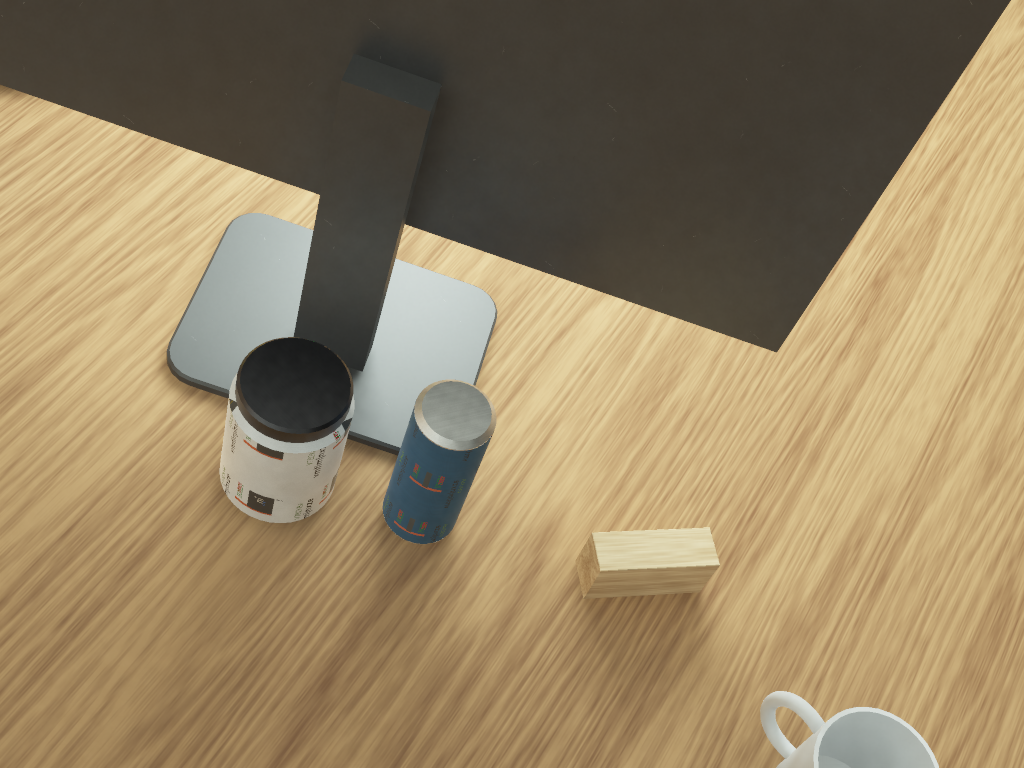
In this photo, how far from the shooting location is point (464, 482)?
92.1 cm

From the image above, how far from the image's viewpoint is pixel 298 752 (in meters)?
0.88

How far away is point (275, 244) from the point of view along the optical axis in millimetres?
1090

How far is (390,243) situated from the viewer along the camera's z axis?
92.5 centimetres

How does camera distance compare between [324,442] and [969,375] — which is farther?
[969,375]

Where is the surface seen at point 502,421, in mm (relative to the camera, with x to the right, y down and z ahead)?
(-7, 28, 1059)

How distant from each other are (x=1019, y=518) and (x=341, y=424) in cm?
56.3

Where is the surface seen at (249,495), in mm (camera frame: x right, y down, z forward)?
(-174, 74, 939)

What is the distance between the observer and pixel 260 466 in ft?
2.97

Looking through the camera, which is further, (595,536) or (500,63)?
(595,536)

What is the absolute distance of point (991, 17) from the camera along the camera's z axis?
0.72 m

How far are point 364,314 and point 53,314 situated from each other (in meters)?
0.23

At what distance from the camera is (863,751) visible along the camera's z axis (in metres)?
0.94

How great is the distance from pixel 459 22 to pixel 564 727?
1.494 ft

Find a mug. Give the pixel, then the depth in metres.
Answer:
(846,738), 0.935 metres

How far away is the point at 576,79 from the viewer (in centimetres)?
81.8

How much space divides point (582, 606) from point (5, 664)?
379 millimetres

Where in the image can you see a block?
[646, 562]

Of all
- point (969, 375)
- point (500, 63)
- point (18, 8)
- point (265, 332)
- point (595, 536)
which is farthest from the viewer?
point (969, 375)
